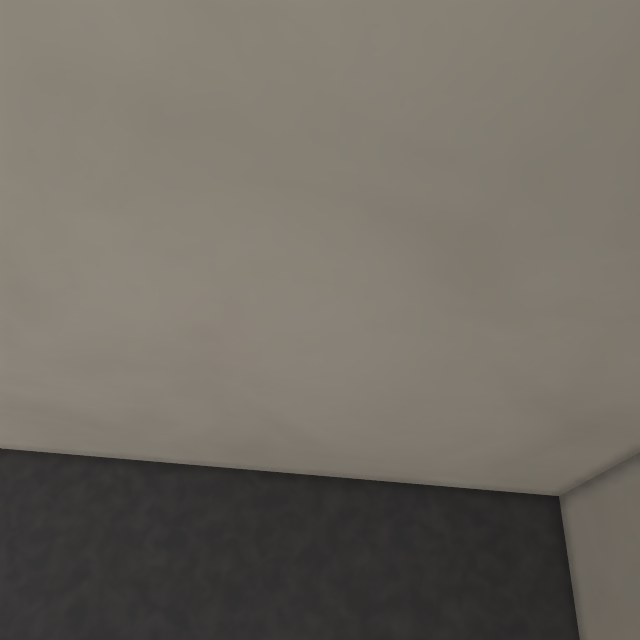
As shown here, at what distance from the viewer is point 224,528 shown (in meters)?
1.33

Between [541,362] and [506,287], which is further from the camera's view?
[541,362]

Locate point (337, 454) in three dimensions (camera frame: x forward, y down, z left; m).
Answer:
(1.223, 0.309, -0.040)

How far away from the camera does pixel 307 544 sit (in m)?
1.31

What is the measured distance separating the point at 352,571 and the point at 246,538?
27.0 centimetres

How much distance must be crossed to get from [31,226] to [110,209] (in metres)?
0.11

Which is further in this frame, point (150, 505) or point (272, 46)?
point (150, 505)

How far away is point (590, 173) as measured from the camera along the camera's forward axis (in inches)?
18.03

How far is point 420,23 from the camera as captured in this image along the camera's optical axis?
359mm

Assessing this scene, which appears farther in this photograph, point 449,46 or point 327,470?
point 327,470

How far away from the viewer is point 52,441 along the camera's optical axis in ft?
4.32

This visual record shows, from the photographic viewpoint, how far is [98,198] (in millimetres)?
535

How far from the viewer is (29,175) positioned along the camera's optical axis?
1.687ft

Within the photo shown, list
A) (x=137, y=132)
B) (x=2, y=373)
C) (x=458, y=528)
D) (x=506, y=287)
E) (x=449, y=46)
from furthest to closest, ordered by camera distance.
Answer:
(x=458, y=528), (x=2, y=373), (x=506, y=287), (x=137, y=132), (x=449, y=46)

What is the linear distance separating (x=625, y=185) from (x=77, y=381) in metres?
0.89

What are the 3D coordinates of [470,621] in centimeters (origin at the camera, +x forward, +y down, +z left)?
(123.6, 70.0, -34.9)

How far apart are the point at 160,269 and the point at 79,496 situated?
38.61 inches

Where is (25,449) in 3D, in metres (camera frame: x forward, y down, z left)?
(1.405, 0.342, 0.777)

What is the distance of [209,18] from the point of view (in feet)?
1.21

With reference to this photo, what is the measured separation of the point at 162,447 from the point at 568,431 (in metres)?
0.90

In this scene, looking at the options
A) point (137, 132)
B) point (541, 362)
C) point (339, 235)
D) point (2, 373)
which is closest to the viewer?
point (137, 132)

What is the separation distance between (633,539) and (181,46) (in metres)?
1.16

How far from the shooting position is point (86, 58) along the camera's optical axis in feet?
1.32
